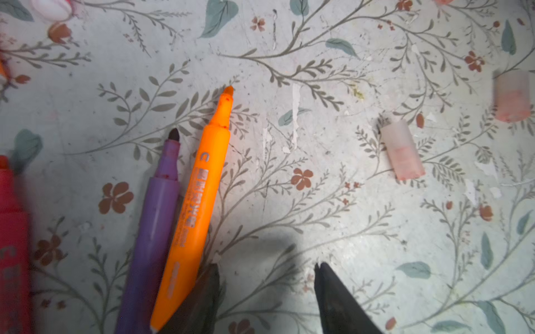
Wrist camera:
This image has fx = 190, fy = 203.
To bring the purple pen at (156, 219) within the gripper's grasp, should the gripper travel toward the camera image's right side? no
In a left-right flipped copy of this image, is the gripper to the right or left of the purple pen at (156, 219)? left
